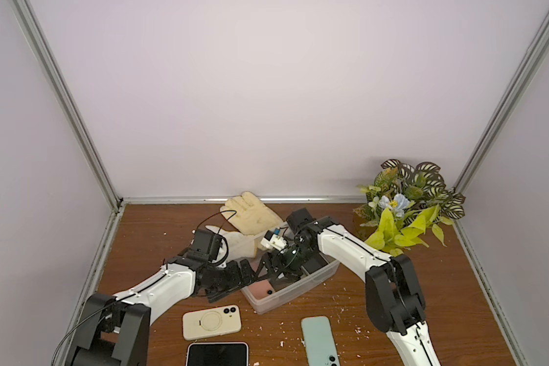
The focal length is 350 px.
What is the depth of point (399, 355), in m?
0.696
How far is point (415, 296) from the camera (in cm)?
66.7
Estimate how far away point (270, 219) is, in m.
1.172
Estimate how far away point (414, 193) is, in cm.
92.7
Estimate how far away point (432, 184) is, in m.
0.926
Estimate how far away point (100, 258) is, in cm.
115.1
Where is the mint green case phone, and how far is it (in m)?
(321, 345), 0.904 m
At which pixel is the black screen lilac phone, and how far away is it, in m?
(202, 358), 0.891 m
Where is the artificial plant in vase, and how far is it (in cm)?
(404, 204), 84.3 cm
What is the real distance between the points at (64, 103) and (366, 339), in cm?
101.7
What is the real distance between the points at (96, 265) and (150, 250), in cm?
18.9
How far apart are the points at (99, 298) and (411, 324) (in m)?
0.541
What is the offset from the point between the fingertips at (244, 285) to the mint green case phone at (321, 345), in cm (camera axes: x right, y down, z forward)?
19.9, 14.6, -4.2
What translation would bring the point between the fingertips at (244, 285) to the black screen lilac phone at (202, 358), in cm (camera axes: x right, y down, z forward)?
-10.2, 17.6, -5.5
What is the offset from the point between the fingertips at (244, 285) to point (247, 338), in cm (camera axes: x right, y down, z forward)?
0.9, 13.4, -2.3
